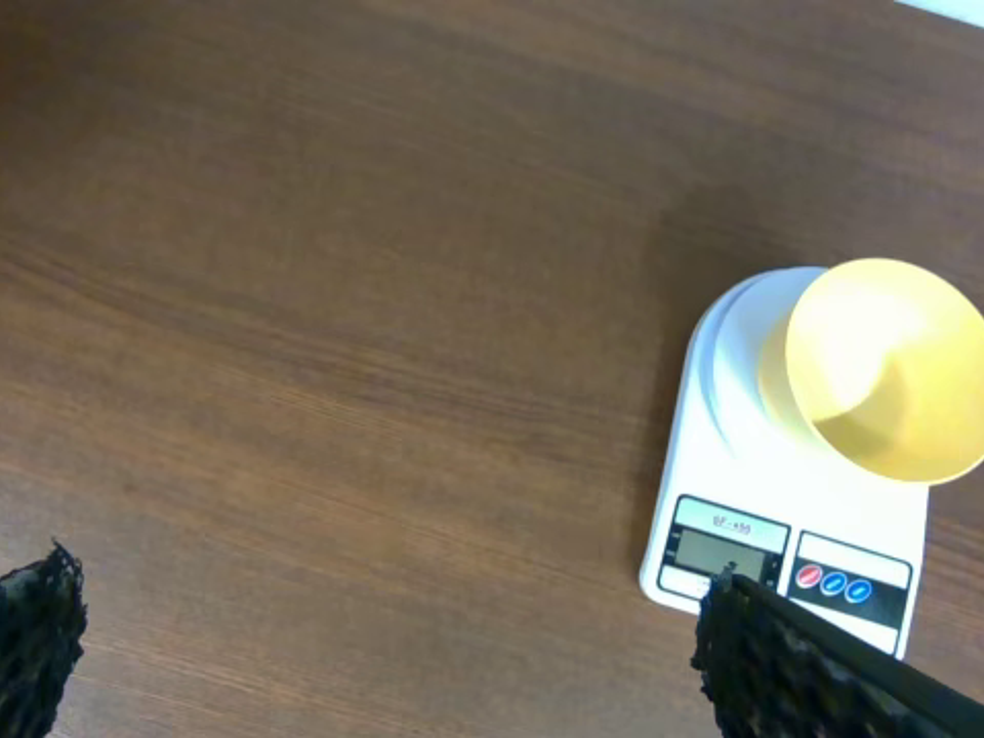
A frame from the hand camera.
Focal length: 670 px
Query: Say the pale yellow bowl located at (882, 376) is blown rightward. Does it drift toward the middle or the edge of the image?
Result: The edge
Query: If the hand sits mid-frame, which side of it, right or left, has less room to spare because of the scale located at (773, 509)?
Result: Right
